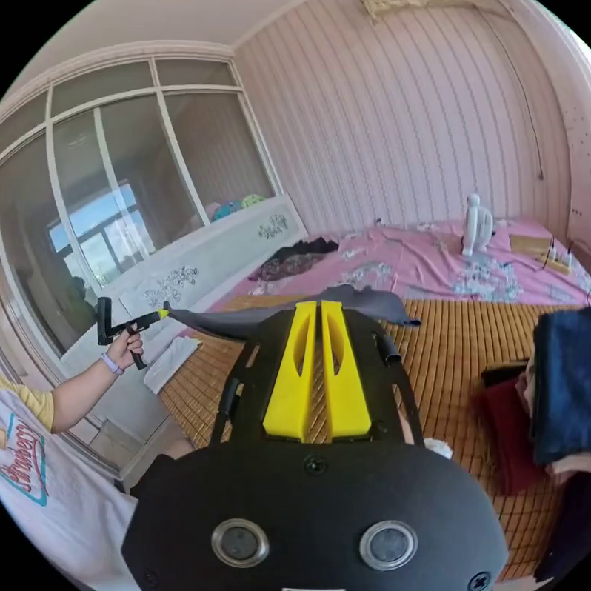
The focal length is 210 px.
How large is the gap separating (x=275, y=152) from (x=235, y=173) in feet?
2.082

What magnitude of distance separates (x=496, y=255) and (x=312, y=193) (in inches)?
88.80

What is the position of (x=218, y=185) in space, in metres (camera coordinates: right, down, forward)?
(-0.959, -1.325, 2.245)

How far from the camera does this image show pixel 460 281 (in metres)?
0.951

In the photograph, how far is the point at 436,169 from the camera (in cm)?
159.8

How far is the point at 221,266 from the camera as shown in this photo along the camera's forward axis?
2042mm

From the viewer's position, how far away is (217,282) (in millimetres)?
2008

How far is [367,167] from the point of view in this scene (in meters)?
2.011

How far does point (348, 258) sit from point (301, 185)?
146.2 centimetres

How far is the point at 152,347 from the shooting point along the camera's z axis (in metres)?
1.523

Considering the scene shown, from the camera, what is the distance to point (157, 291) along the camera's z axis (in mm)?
1592

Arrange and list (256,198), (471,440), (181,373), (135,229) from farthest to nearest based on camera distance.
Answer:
1. (256,198)
2. (135,229)
3. (181,373)
4. (471,440)

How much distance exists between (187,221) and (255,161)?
1.365 metres

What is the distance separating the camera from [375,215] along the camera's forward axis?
229.8 cm

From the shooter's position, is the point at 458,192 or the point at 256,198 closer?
the point at 458,192

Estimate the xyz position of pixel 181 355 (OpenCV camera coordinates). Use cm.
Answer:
(-82.4, 41.4, 133.1)

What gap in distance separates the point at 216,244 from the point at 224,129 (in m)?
1.614

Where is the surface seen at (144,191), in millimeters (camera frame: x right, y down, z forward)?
(-1441, -975, 1542)

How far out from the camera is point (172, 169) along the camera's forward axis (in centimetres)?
170.3

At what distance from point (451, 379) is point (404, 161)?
218.2cm

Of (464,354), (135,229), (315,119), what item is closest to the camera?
(464,354)

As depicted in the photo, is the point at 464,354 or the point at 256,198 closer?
the point at 464,354

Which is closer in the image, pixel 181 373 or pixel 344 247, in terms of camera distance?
pixel 181 373
